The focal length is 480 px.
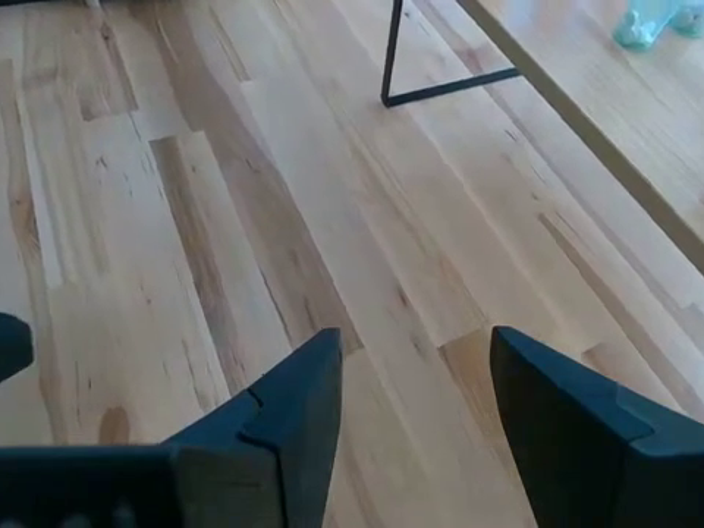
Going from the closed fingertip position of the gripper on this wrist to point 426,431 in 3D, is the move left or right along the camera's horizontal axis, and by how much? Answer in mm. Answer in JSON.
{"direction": "right", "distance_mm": 28}

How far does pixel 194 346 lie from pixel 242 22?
13.62 inches

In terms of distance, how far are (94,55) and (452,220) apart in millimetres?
356

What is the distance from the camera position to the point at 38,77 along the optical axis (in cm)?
42.2

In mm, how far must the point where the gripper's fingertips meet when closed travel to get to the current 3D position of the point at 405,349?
207

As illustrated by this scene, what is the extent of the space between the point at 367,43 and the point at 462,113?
0.129 metres

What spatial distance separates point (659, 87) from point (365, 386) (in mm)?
238

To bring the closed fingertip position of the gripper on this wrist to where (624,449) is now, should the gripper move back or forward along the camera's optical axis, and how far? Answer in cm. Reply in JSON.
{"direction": "back", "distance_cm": 5.1}

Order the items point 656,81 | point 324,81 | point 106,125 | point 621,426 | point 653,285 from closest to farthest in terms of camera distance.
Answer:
point 621,426 → point 656,81 → point 653,285 → point 106,125 → point 324,81

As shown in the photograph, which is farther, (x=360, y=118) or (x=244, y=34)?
(x=244, y=34)

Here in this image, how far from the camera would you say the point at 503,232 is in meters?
0.368

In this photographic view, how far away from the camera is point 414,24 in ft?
1.651

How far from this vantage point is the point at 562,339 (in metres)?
0.322

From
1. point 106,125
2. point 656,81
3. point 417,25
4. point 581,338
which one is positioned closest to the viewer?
point 656,81

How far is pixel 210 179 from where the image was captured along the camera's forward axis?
37.6cm

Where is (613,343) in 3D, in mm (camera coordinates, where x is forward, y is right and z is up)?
(322, 184, -56)

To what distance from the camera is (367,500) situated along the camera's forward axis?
263 millimetres

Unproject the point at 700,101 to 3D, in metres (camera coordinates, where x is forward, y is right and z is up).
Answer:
(0.240, 0.185, 0.086)

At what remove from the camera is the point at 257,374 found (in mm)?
297

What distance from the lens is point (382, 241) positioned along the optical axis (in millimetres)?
356

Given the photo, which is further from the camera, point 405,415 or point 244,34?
point 244,34

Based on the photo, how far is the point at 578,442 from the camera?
67 mm

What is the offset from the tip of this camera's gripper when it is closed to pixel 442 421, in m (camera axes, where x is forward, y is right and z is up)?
(0.180, 0.039, -0.078)

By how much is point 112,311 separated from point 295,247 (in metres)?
0.126

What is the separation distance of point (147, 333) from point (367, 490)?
0.166 meters

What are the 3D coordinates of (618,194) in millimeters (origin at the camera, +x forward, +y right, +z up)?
(396, 230, 60)

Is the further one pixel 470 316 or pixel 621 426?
pixel 470 316
